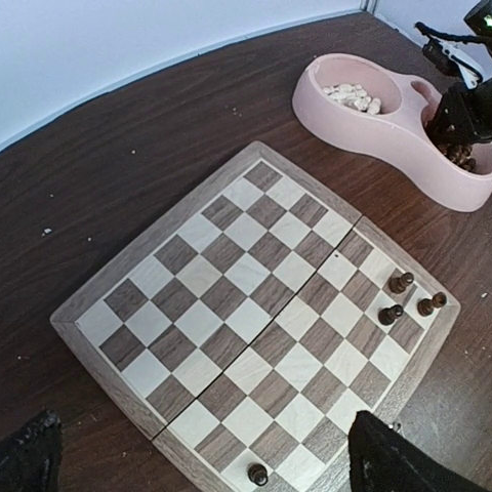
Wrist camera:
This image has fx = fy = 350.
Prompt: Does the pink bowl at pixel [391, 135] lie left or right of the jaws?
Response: right

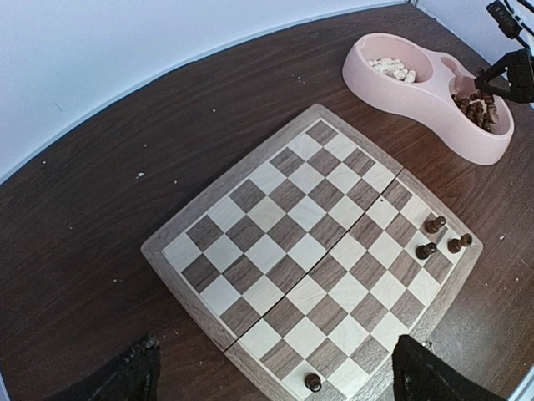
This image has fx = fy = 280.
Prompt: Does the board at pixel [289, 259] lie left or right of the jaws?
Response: right

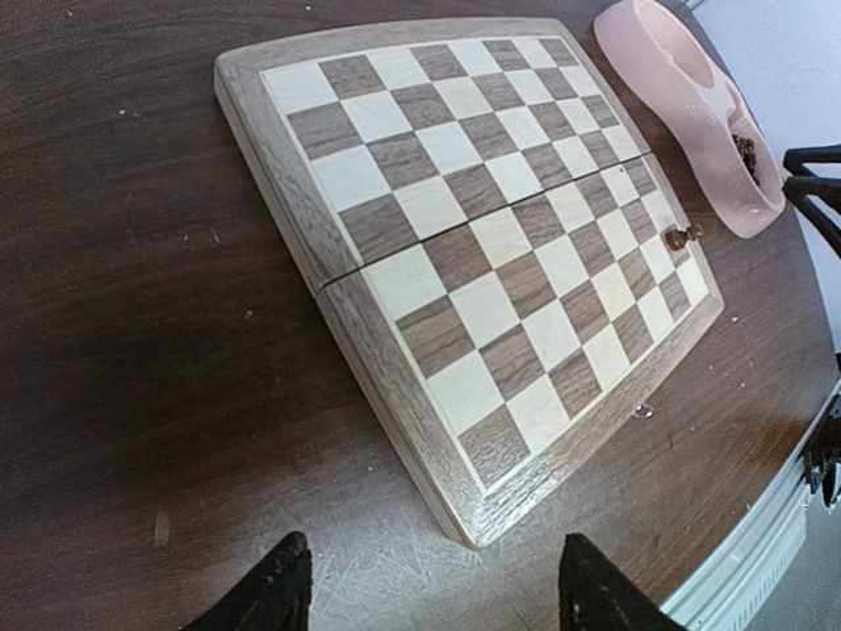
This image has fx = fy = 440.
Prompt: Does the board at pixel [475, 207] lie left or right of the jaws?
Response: right

